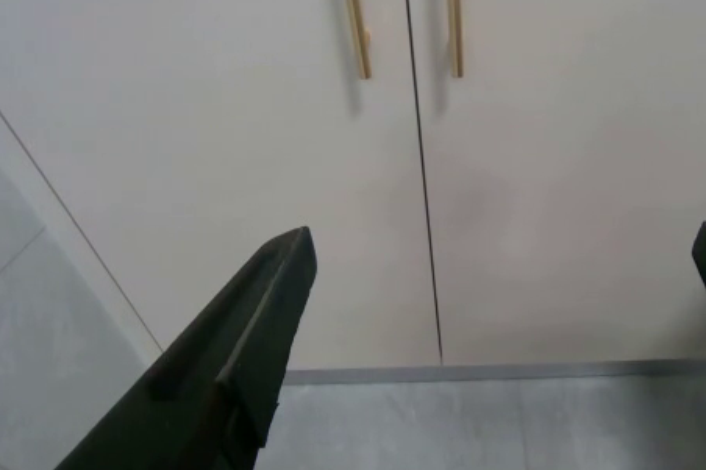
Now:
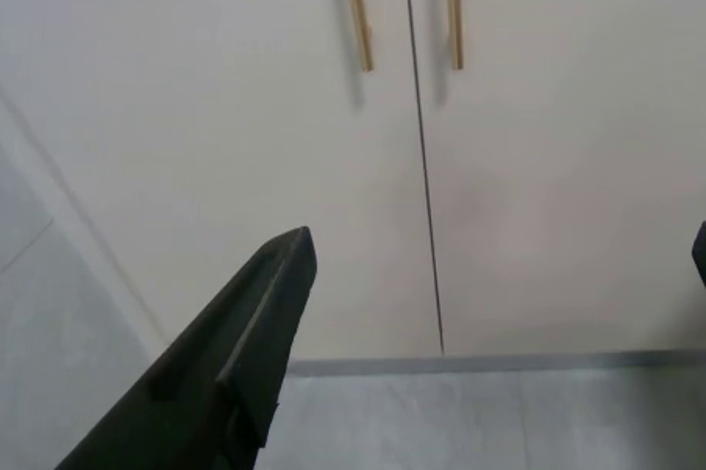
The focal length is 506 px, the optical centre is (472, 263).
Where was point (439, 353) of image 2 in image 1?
[438, 361]
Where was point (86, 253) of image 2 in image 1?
[79, 261]
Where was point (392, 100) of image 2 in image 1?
[391, 107]
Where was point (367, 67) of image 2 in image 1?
[365, 75]
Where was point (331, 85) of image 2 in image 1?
[329, 91]
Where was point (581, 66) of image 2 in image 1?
[584, 72]
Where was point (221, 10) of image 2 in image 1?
[215, 14]
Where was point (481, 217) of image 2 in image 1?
[481, 225]
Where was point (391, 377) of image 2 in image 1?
[389, 385]
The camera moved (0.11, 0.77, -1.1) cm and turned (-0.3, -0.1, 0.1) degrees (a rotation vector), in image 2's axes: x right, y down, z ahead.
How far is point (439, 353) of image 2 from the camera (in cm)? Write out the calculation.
Same point in image 1: (438, 361)
Lens distortion: small
Without the rotation = (438, 361) rotated by (0.3, 0.1, -0.1) degrees = (439, 358)
Disparity in y = 358 − 353 = 5 px, too small to triangulate
Depth by eye ≈ 80.0 cm
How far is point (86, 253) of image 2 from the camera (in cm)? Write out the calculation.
Same point in image 1: (79, 261)
Lens distortion: too large to triangulate
Depth by eye ≈ 61.0 cm
